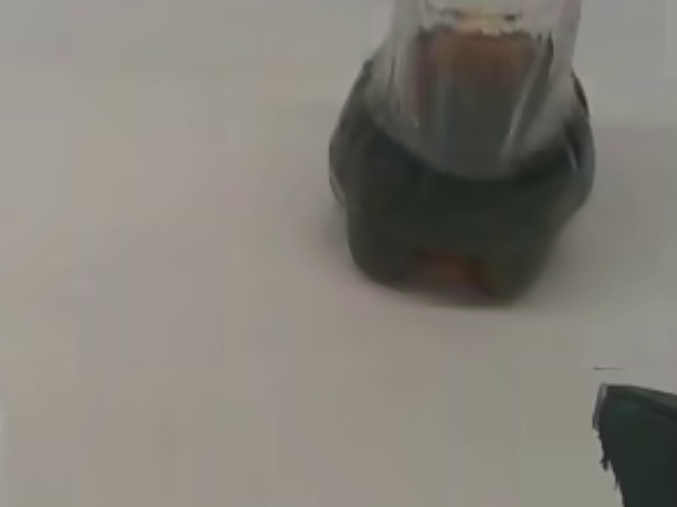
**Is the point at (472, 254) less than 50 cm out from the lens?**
yes

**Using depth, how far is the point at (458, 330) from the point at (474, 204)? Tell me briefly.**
Going straight from the point at (458, 330) to the point at (474, 204) covers 26 mm.

